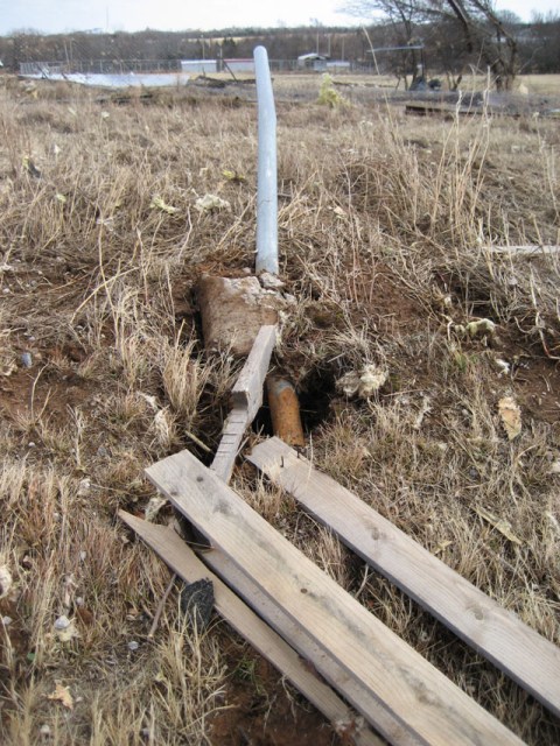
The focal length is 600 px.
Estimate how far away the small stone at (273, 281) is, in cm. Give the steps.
Endpoints: (258, 276), (285, 288)
Physical size ≈ 15.8 cm
Apparent size = sqrt((285 - 258)^2 + (288 - 276)^2) = 30 px
Depth = focal length * physical size / apparent size = 600 * 15.8 / 30 = 316.0 cm
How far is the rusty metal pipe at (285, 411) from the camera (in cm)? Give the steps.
Endpoints: (279, 376), (290, 445)
Physical size ≈ 32.6 cm
Apparent size = sqrt((290 - 279)^2 + (445 - 376)^2) = 70 px
Depth = focal length * physical size / apparent size = 600 * 32.6 / 70 = 279.4 cm
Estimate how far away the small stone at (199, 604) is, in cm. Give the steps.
Endpoints: (201, 578), (201, 630)
Physical size ≈ 16.4 cm
Apparent size = 630 - 578 = 52 px
Depth = focal length * physical size / apparent size = 600 * 16.4 / 52 = 189.2 cm
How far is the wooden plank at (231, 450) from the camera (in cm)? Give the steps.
Endpoints: (242, 408), (218, 477)
Physical size ≈ 28.8 cm
Apparent size = sqrt((242 - 218)^2 + (477 - 408)^2) = 73 px
Depth = focal length * physical size / apparent size = 600 * 28.8 / 73 = 236.7 cm
